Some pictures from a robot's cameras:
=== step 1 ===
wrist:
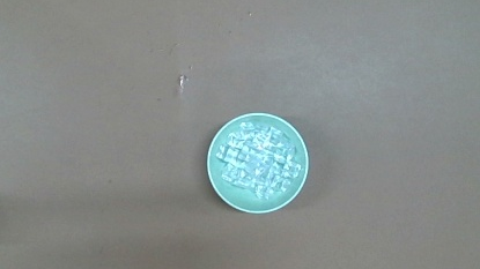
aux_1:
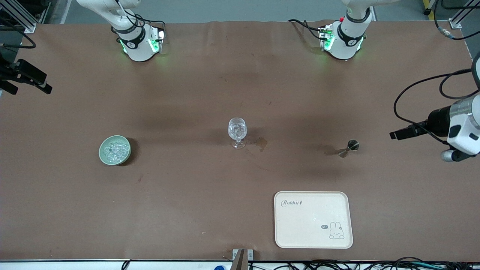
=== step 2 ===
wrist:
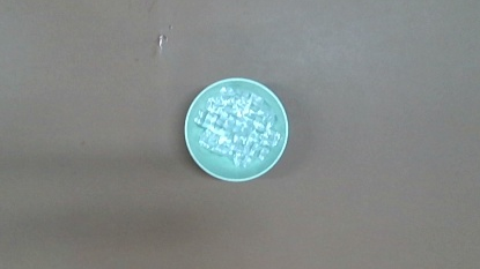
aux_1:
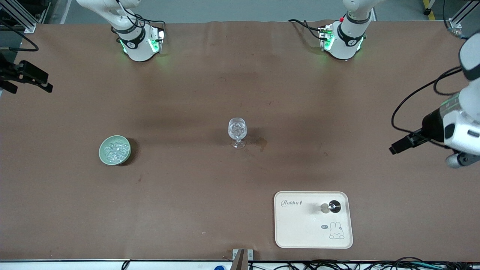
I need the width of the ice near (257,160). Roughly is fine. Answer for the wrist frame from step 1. roughly 4 inches
